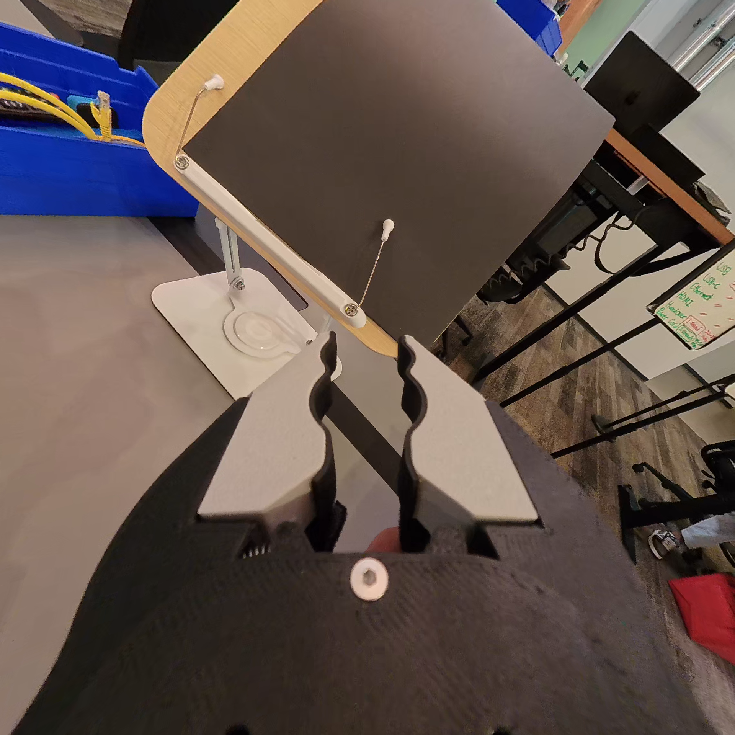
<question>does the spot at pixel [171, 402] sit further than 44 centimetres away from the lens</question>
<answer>no</answer>
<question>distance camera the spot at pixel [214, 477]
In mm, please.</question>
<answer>70 millimetres</answer>
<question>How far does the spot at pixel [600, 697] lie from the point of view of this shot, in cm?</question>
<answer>3.9 centimetres</answer>
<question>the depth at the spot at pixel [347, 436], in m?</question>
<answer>0.407 metres</answer>
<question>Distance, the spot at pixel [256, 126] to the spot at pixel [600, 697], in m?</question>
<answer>0.379 metres</answer>
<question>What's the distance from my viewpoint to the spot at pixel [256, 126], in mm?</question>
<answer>281 millimetres</answer>
